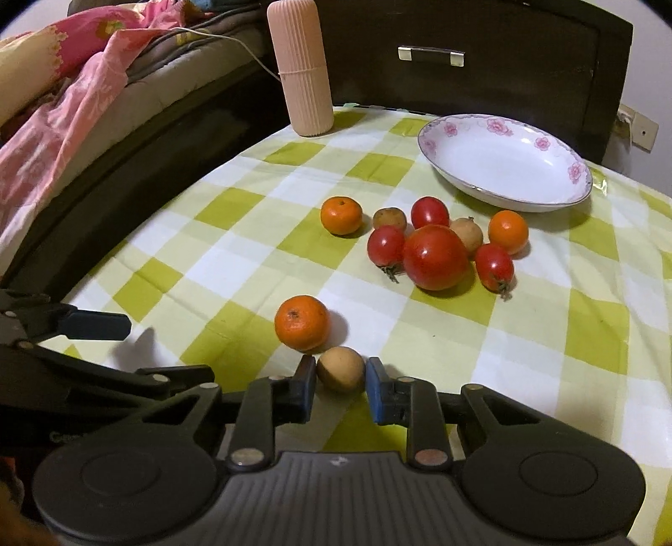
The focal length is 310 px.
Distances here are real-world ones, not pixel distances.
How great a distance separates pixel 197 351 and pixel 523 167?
0.35 meters

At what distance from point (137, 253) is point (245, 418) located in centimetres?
27.2

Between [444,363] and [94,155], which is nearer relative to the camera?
[444,363]

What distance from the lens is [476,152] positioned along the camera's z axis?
0.971 feet

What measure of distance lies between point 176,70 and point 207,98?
83 mm

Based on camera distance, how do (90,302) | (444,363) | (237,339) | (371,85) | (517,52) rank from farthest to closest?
(371,85), (517,52), (90,302), (237,339), (444,363)

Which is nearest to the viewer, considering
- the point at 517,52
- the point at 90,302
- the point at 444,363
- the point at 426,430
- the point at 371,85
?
the point at 426,430

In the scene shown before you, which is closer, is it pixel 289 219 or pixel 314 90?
pixel 289 219

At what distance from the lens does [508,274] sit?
0.606 feet

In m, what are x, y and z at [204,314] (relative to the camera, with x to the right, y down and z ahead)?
(-0.097, 0.016, 0.212)

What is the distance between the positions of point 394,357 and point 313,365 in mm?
66

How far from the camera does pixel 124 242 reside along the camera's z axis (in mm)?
283

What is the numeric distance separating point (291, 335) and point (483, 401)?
11.7 cm

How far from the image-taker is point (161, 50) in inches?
10.71

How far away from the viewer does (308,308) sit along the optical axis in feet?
0.58

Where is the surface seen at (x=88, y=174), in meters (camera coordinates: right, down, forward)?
(-0.281, -0.133, 0.250)

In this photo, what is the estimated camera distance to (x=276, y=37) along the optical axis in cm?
26.8

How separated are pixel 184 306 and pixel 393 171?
0.23 metres

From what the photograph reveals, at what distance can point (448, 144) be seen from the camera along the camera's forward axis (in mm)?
301

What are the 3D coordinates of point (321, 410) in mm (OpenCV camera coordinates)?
(-10, 65, 163)

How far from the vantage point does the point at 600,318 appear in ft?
0.55

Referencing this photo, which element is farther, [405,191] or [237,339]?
[405,191]

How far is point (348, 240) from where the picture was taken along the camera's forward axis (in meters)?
0.24
